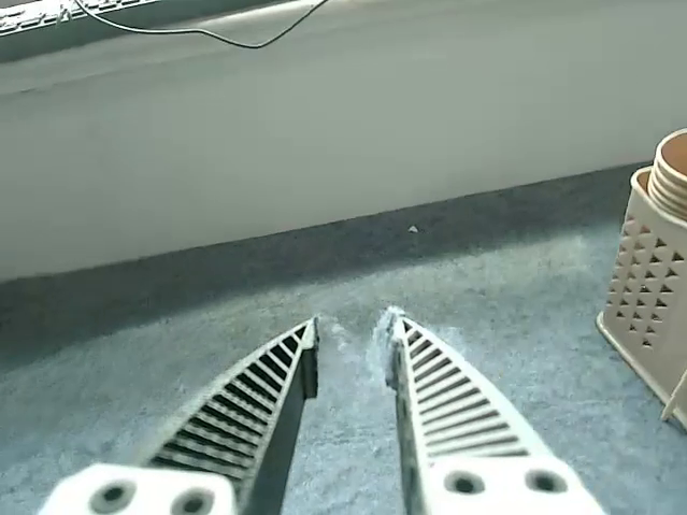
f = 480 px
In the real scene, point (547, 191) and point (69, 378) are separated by 0.572 meters, point to point.
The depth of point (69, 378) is 0.511 meters.
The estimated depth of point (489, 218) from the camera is 0.563 meters.
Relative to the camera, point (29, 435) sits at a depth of 0.471 meters.
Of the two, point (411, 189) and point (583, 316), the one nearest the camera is point (583, 316).
